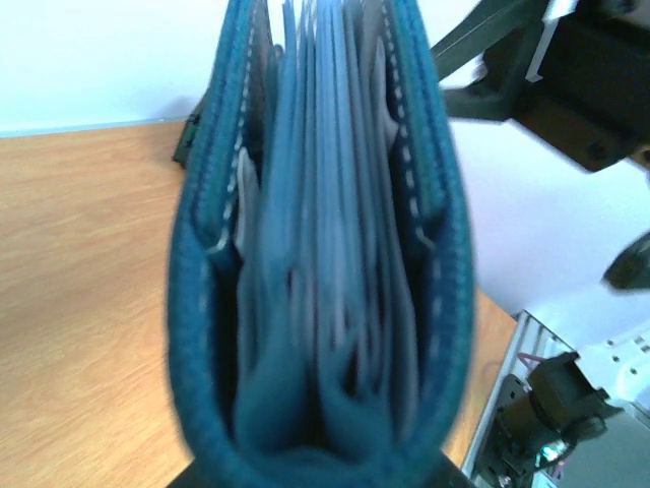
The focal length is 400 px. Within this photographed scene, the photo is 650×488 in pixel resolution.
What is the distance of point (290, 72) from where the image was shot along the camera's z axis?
2.70 inches

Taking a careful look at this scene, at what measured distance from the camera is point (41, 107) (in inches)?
22.29

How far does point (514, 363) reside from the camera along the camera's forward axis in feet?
2.145

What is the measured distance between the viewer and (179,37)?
65.7 centimetres

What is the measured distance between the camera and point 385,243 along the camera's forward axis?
0.063 meters

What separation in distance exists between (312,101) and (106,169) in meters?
0.590

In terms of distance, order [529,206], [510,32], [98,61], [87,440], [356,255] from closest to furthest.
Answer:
[356,255] < [510,32] < [87,440] < [98,61] < [529,206]

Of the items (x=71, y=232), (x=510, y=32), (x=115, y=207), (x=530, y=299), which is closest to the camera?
(x=510, y=32)

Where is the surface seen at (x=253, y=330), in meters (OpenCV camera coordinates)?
(-0.011, 0.014, 0.061)

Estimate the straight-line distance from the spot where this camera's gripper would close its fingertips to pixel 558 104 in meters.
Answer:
0.160

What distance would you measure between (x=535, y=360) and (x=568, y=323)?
0.514 ft

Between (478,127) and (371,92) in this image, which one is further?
(478,127)

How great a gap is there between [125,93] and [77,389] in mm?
494

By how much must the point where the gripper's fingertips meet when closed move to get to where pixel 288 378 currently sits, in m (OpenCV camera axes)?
(-0.005, -0.014, -0.039)

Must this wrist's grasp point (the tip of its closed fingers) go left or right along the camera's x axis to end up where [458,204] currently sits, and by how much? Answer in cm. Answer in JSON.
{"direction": "right", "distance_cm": 2.0}

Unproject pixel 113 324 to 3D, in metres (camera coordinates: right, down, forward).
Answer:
(-0.216, 0.087, 0.408)

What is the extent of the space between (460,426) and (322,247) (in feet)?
1.784

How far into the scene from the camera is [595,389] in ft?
1.411

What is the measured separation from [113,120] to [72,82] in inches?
3.91

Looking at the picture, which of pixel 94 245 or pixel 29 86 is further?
pixel 29 86

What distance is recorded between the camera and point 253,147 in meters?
0.068

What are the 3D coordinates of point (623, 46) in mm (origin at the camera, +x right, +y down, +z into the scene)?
(116, -75, 152)

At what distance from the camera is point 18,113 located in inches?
21.64

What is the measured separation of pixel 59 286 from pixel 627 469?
2.633 ft

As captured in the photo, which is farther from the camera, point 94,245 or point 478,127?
point 478,127

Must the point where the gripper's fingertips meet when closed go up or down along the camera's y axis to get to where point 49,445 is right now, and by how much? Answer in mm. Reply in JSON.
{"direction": "down", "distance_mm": 130}

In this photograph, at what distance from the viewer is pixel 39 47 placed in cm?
51.2
